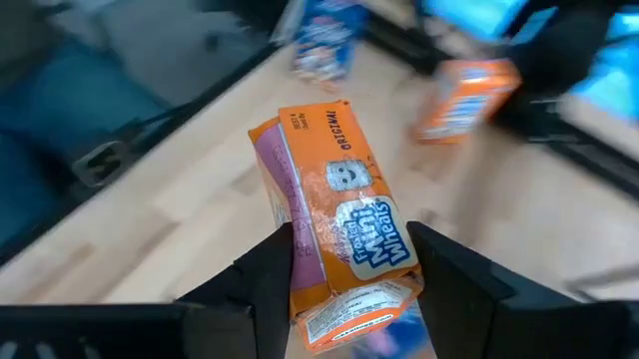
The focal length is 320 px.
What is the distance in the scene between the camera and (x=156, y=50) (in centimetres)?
148.6

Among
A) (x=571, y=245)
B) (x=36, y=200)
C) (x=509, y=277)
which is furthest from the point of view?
(x=36, y=200)

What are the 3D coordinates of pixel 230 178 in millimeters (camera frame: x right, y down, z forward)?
(-116, -2, 396)

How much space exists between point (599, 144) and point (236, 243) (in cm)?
58.2

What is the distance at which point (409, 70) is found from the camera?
549 mm

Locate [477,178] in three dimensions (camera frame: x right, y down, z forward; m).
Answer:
(0.219, -0.002, 0.461)

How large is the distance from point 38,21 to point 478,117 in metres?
0.77

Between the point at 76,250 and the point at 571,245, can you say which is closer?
the point at 76,250

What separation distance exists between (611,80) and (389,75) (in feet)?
1.51

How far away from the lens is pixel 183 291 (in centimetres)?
32.5

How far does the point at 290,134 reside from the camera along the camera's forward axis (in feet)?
0.35

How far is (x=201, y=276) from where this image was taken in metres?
0.34

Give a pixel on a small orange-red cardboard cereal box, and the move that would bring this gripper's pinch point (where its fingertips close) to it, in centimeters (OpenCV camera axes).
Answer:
(334, 224), offset (-0.8, -0.5, -1.6)

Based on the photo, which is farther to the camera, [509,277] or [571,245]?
[571,245]

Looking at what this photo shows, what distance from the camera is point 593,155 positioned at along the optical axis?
50.2 centimetres

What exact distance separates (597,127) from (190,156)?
65.5cm

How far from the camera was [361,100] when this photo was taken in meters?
0.50

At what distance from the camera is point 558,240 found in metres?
0.43
